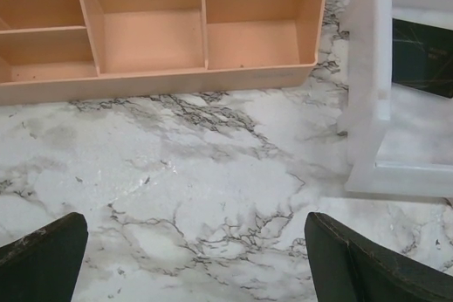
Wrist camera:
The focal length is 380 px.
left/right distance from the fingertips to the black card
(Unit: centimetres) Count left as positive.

-18.9

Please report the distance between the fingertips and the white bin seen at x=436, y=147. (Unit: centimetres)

25.7

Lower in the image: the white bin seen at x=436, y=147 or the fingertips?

the fingertips

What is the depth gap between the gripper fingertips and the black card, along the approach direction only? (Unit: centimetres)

20.6

